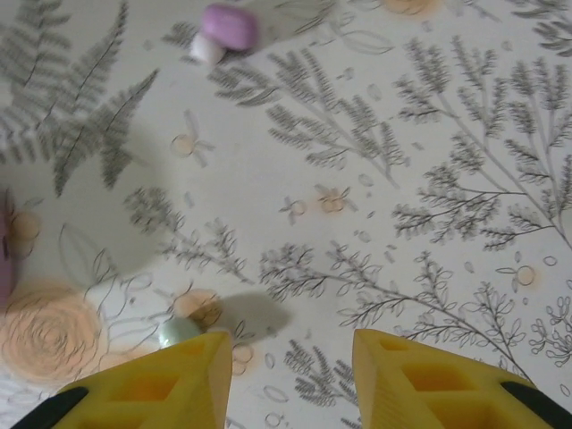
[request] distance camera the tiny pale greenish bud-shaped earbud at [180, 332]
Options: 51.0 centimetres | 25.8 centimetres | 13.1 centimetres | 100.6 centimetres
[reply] 13.1 centimetres
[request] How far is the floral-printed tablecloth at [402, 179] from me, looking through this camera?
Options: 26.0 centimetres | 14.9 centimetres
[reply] 14.9 centimetres
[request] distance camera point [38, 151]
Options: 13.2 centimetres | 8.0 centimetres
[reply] 13.2 centimetres
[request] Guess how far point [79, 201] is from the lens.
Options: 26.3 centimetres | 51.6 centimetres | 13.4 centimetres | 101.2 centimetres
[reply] 13.4 centimetres
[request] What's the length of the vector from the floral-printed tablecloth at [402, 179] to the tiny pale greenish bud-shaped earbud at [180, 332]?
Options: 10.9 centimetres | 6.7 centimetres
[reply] 10.9 centimetres
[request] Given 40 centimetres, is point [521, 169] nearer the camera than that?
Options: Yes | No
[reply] Yes
